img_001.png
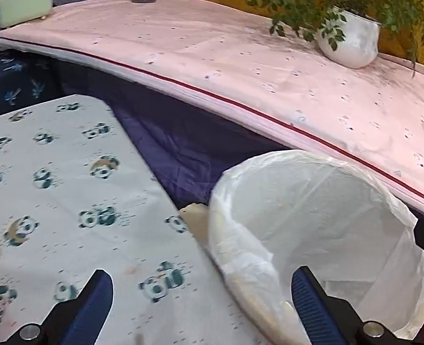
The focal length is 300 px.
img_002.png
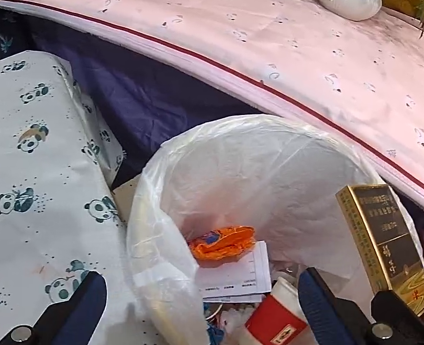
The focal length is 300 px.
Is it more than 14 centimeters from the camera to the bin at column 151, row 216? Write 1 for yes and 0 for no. 1
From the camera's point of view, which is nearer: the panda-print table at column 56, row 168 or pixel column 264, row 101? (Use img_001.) panda-print table at column 56, row 168
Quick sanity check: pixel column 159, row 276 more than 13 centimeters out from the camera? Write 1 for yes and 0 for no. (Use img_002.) 1
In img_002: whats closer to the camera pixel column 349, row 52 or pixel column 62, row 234 pixel column 62, row 234
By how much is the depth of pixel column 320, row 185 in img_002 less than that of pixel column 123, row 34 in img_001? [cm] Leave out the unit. 27.5
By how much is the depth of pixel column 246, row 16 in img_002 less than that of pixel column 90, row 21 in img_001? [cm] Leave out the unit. 27.7
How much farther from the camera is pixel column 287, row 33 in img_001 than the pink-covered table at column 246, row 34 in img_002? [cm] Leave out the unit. 40.9
